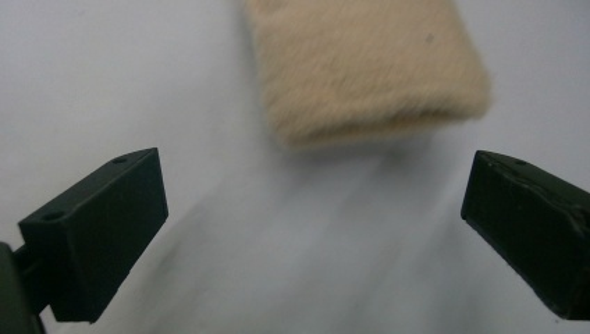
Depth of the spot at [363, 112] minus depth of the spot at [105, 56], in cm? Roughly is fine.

-5 centimeters

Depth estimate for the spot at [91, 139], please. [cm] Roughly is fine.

12 centimeters

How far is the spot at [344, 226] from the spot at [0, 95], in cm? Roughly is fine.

16 centimeters

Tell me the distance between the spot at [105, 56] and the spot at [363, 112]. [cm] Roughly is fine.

13 centimeters

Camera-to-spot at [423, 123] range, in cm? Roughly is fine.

10 centimeters

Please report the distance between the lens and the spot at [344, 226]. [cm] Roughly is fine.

12 centimeters

